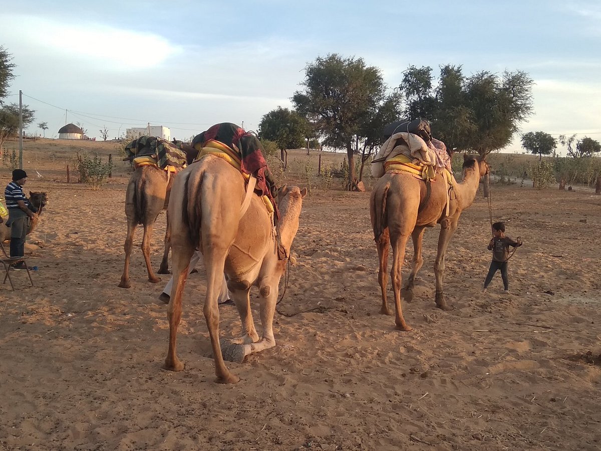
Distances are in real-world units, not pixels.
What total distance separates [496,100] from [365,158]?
801cm

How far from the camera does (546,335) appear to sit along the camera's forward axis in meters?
5.64

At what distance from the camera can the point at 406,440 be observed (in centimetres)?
330

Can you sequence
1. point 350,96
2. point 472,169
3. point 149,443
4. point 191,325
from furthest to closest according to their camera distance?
point 350,96
point 472,169
point 191,325
point 149,443

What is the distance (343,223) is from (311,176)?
44.4 ft

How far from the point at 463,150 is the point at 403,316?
22455 millimetres

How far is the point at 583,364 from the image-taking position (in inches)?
184

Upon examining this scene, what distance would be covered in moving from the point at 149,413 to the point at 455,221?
5.36m

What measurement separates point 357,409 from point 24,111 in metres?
45.2

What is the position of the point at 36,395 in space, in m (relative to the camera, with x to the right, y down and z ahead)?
(-2.13, 1.37, 3.74)

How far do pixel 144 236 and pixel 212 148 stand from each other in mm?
3841

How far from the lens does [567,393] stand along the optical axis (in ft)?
13.5

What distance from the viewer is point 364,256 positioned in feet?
31.3

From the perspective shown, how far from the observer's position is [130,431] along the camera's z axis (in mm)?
3256

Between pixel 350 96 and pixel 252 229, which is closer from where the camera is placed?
pixel 252 229

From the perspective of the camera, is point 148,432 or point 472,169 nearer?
point 148,432

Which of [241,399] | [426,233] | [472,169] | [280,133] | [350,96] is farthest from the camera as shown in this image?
[280,133]

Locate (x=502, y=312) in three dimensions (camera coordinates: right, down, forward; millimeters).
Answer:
(2869, 1234, 6586)

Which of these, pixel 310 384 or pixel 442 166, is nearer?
pixel 310 384

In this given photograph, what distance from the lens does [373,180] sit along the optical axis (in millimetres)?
31797

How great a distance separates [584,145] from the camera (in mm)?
58219

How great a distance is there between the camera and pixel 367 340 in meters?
5.41

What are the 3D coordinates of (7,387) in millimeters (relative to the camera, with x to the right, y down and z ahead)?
(-2433, 1346, 3855)
